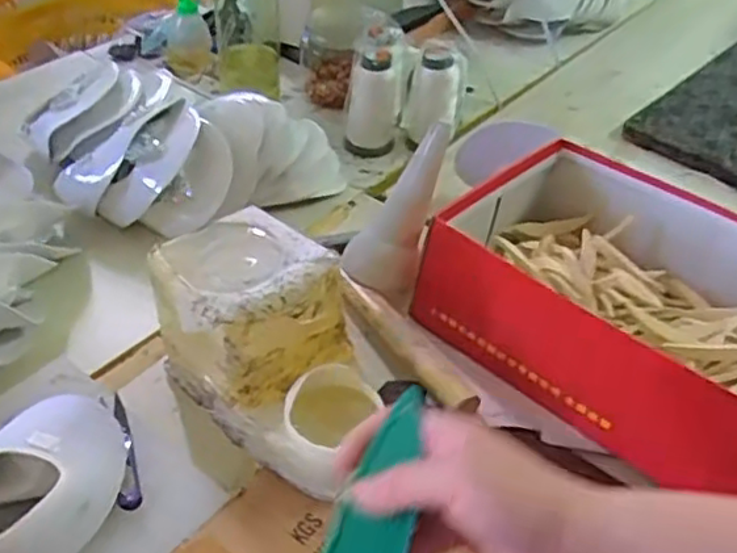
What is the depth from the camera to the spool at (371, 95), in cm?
87.4
